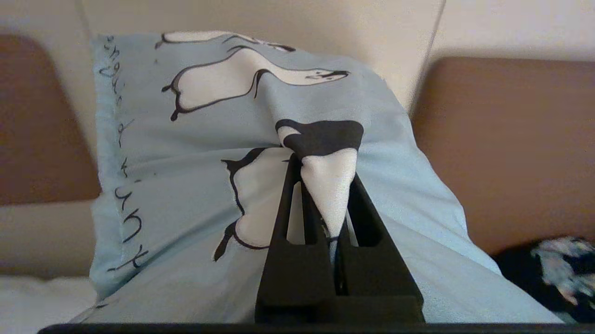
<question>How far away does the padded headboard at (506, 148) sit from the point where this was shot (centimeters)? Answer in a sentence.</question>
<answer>The estimated depth of the padded headboard at (506, 148) from the camera is 52.7 centimetres.</answer>
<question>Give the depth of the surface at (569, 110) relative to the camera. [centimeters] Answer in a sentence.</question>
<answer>The surface at (569, 110) has a depth from the camera of 48.6 centimetres.</answer>
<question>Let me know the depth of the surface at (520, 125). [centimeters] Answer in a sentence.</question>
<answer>Looking through the camera, the surface at (520, 125) is about 49.8 centimetres away.</answer>
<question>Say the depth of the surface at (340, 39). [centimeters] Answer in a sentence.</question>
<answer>Relative to the camera, the surface at (340, 39) sits at a depth of 42.6 centimetres.</answer>
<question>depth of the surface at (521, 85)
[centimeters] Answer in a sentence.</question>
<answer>Seen from the camera, the surface at (521, 85) lies at a depth of 45.8 centimetres.</answer>
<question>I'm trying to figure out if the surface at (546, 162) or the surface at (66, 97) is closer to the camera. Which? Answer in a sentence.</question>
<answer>Comparing the surface at (546, 162) with the surface at (66, 97), the nearer to the camera is the surface at (66, 97).</answer>
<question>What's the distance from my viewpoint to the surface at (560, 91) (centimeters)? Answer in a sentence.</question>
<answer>Measured from the camera, the surface at (560, 91) is 46.7 centimetres away.</answer>
